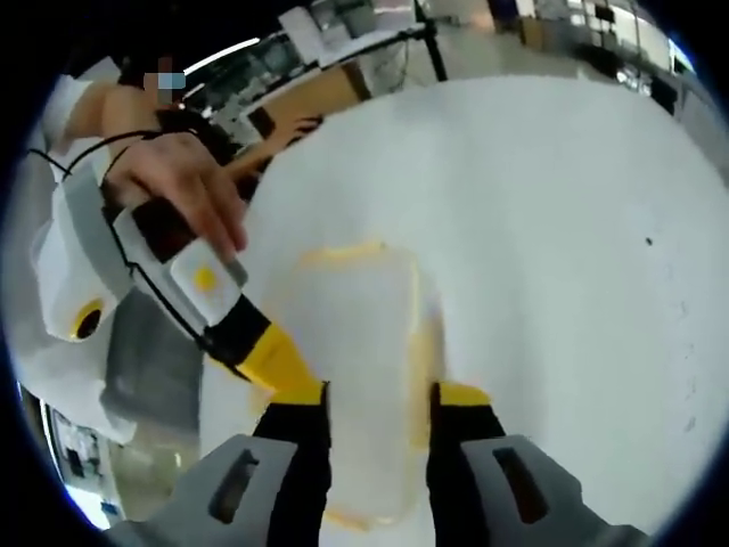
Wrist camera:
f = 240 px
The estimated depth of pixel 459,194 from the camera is 0.24 m.
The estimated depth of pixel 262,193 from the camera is 0.42 m.
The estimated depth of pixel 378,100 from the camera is 0.45 m.
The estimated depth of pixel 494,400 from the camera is 0.14 m.
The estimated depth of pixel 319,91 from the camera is 1.37 m.
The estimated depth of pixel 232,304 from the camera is 0.09 m.
